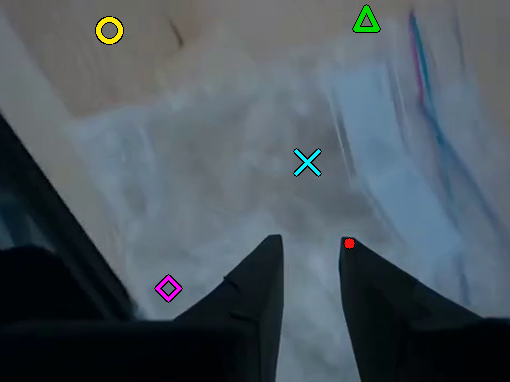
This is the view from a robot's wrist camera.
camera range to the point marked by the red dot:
9.5 centimeters.
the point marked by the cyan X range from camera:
14.7 centimeters.
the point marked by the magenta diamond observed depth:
17.2 centimeters.
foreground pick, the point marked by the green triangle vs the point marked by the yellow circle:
The point marked by the green triangle.
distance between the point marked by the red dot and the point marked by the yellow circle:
13.9 centimeters.
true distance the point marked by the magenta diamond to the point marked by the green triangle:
15.0 centimeters.
